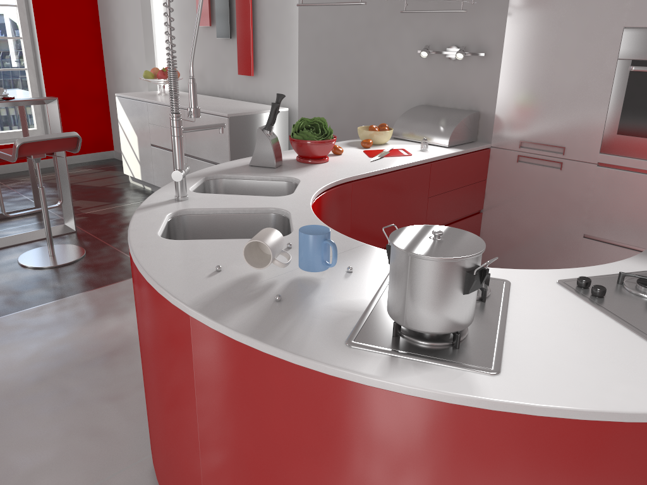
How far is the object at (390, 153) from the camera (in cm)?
292.3
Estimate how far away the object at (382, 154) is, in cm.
287.2
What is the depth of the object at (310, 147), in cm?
270.9
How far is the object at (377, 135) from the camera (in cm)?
318.0
